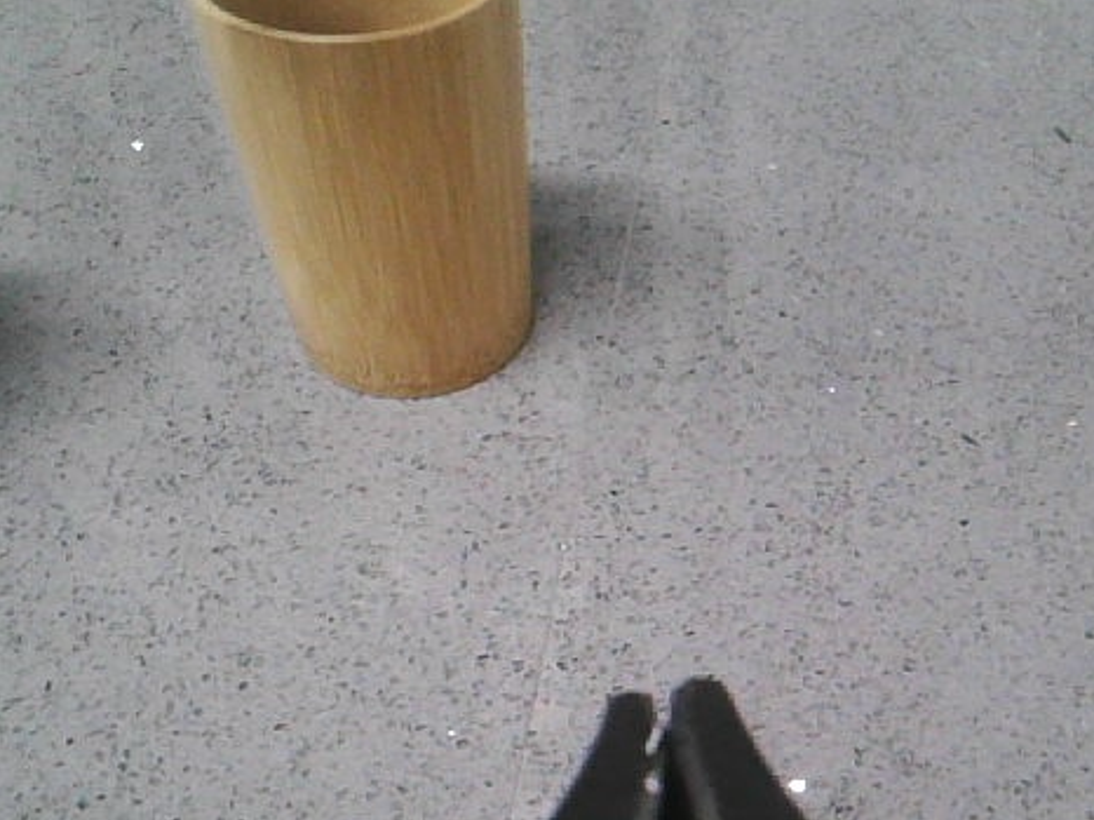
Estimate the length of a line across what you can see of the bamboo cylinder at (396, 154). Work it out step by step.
Real span ≈ 7.8 cm
Endpoints: (241, 162), (525, 149)
Span in the image = √((525 - 241)² + (162 - 149)²) = 284 px
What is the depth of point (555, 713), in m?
0.309
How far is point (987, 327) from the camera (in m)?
0.404
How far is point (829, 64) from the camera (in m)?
0.497
